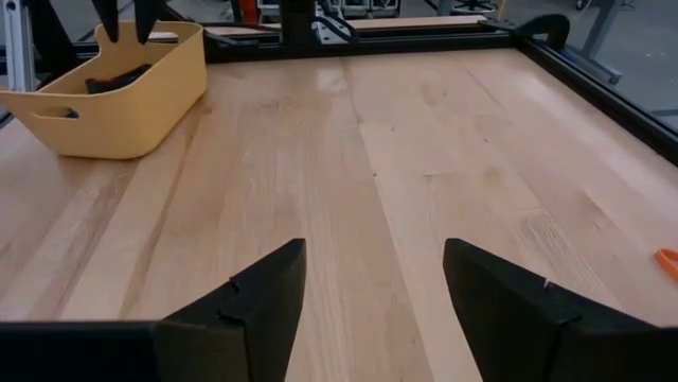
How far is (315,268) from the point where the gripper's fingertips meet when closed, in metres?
0.15

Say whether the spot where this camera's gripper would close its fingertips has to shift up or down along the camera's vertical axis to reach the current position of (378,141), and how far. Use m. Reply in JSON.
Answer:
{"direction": "up", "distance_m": 0.074}

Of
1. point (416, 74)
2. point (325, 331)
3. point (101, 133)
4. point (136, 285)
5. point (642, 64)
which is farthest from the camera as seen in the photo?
point (642, 64)

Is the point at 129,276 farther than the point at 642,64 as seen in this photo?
No

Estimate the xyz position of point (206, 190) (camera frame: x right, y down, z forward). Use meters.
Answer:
(-0.124, -0.003, 0.315)

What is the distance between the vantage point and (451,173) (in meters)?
0.33

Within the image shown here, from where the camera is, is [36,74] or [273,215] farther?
[36,74]

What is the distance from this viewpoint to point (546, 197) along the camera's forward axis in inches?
11.94

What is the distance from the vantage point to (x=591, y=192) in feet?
1.01

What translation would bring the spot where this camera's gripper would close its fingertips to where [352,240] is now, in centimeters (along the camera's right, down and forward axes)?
(-0.1, 1.8, 16.1)

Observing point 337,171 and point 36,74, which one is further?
point 36,74

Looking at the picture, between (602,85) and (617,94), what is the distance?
2.5 centimetres

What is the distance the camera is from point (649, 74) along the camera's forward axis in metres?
2.37

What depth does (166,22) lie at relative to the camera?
43.6 cm

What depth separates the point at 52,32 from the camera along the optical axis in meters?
0.48

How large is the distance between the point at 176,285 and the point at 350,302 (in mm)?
123

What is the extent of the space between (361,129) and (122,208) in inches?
9.74

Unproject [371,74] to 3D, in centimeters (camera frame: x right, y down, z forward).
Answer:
(4.4, -17.0, 49.3)

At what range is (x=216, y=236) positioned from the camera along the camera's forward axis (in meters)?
0.27

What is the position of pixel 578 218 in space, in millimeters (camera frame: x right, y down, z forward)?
(199, 21, 285)

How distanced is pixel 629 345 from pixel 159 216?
0.31 metres

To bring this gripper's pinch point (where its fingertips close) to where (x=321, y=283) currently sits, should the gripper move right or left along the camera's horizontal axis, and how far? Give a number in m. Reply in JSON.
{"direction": "left", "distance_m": 0.024}

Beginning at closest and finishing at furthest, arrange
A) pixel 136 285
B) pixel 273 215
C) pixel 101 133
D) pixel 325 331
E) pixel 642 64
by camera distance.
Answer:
pixel 325 331 → pixel 136 285 → pixel 273 215 → pixel 101 133 → pixel 642 64

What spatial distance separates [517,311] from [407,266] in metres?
0.18

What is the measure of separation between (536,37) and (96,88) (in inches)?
24.64

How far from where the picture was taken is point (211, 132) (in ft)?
1.27

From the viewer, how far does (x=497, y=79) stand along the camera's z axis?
18.86 inches
